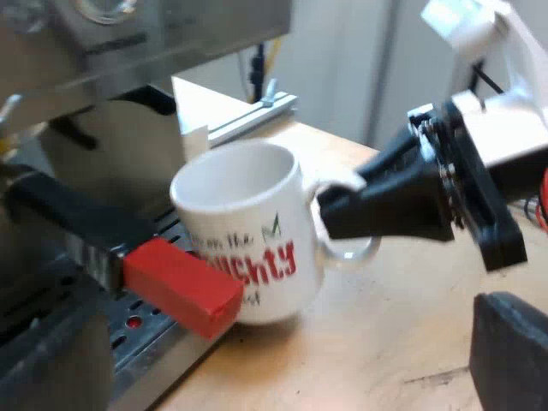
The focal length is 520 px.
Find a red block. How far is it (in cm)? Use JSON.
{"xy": [194, 293], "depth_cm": 19.0}
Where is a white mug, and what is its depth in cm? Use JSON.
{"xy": [241, 227], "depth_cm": 29.0}
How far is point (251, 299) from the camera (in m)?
0.330
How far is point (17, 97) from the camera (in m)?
0.210
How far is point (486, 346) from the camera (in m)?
0.111
